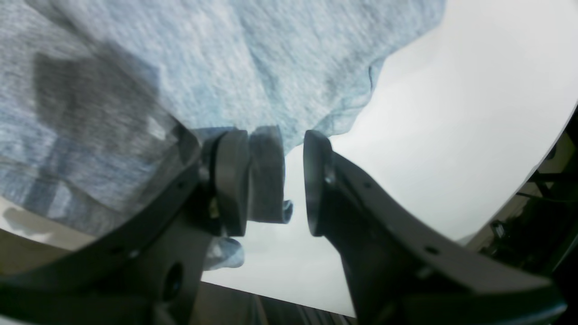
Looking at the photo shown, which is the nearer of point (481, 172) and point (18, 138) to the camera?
point (18, 138)

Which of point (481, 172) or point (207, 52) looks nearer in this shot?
point (207, 52)

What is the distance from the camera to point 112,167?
121 millimetres

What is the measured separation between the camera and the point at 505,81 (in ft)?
0.802

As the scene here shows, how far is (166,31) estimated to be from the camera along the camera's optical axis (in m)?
0.102

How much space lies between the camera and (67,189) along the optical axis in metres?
0.120

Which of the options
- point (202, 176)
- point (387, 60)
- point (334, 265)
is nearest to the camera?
point (202, 176)

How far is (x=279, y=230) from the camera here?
0.218 m

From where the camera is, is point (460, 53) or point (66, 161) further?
point (460, 53)

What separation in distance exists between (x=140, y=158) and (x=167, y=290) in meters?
0.081

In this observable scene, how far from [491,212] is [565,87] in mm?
185

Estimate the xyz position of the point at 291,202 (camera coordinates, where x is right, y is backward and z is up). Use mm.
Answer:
(2, -206, -33)

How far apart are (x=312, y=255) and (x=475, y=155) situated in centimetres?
21.8

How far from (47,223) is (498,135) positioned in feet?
1.350

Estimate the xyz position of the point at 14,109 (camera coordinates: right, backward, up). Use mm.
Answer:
(-117, -103, 23)

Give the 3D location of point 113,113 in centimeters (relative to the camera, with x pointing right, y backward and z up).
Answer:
(-8.1, -11.3, 2.3)

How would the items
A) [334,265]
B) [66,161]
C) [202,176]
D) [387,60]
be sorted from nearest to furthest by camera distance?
[202,176]
[66,161]
[387,60]
[334,265]

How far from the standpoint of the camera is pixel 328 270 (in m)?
0.276

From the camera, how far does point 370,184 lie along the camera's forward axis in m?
0.080

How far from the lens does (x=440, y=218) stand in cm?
31.5

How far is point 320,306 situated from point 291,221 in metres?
0.157

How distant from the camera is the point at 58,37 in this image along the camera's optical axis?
9.9 centimetres

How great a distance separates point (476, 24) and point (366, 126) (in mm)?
121
